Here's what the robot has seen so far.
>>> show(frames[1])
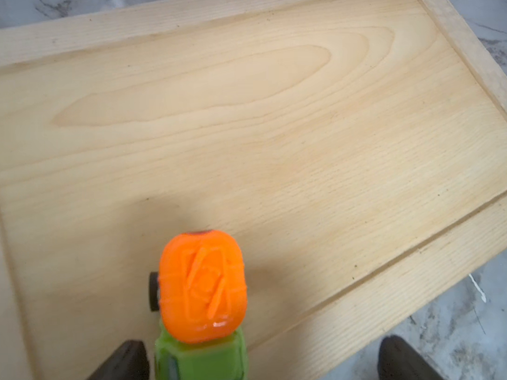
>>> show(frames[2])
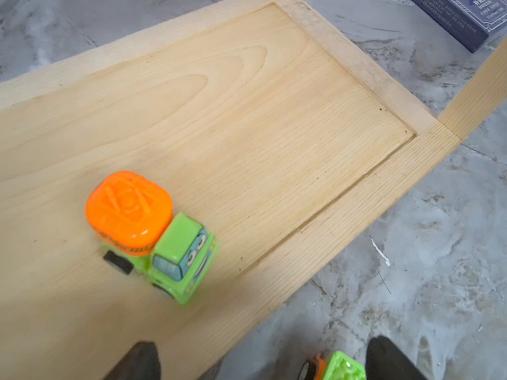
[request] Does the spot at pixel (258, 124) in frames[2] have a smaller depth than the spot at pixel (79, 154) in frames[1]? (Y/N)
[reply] N
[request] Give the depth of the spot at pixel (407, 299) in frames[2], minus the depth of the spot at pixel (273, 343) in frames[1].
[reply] 5.8 cm
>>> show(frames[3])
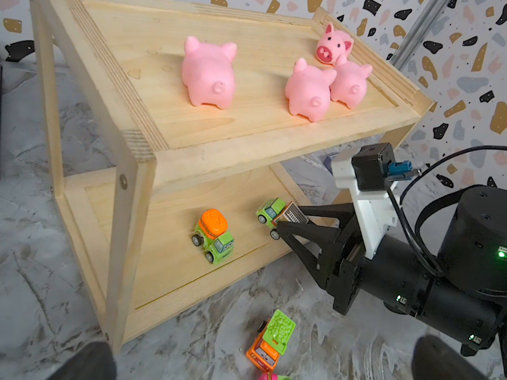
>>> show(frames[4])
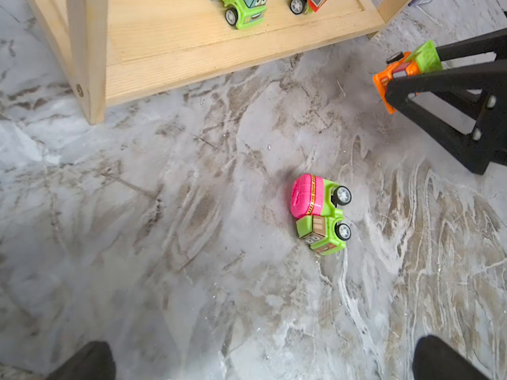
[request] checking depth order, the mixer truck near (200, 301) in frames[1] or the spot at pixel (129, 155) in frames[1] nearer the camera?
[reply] the mixer truck near (200, 301) in frames[1]
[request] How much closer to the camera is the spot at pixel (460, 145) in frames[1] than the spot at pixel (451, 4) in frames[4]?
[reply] 29.0 cm
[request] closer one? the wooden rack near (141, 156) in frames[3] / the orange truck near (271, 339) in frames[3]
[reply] the wooden rack
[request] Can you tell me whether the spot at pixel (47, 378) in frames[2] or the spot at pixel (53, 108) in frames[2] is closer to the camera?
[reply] the spot at pixel (47, 378) in frames[2]
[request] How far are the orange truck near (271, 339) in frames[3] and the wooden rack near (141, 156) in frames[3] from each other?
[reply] 24.4 cm
